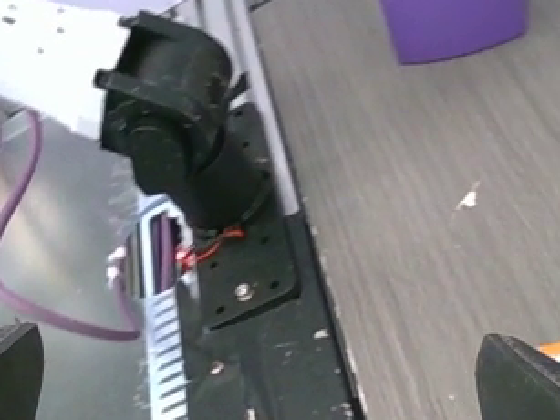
the spot at pixel (371, 271) camera range (cm) ... 48
distance camera to the spot at pixel (409, 221) (cm) ... 49
the spot at pixel (274, 48) vs the spot at pixel (165, 384) closest ... spot at pixel (165, 384)
3D distance between the spot at pixel (228, 300) and the spot at pixel (396, 386) (cm) ... 14
the spot at pixel (385, 409) camera depth (cm) ... 42
point-to-point distance the spot at pixel (371, 271)–the spot at pixel (274, 48) (cm) ... 27
